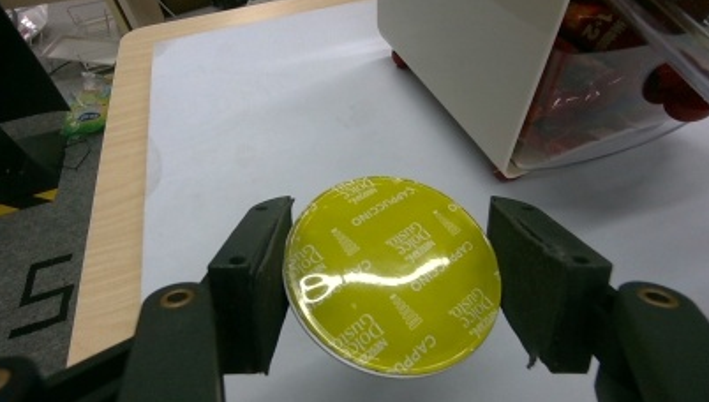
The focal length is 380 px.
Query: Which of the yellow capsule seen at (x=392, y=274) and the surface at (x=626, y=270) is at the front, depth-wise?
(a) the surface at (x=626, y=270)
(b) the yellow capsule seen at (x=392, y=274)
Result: (b) the yellow capsule seen at (x=392, y=274)
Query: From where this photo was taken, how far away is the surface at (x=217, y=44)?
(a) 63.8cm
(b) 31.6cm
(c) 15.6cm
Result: (b) 31.6cm
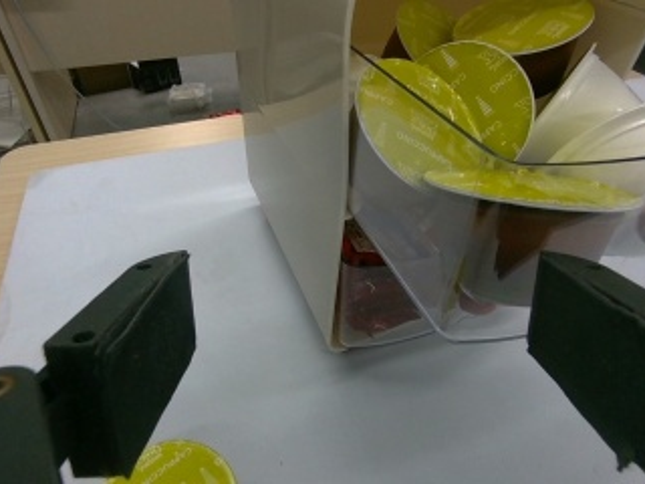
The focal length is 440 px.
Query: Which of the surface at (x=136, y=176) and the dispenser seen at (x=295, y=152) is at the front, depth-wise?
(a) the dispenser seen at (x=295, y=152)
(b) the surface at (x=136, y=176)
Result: (a) the dispenser seen at (x=295, y=152)
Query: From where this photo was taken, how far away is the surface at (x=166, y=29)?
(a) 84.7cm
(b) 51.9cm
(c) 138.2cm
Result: (c) 138.2cm
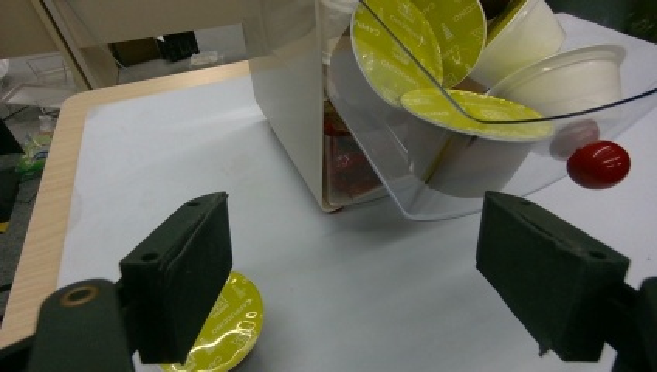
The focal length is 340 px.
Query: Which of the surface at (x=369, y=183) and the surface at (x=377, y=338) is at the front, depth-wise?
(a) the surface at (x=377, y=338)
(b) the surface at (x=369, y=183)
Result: (a) the surface at (x=377, y=338)
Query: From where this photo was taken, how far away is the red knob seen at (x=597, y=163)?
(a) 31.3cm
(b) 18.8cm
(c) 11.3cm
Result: (c) 11.3cm
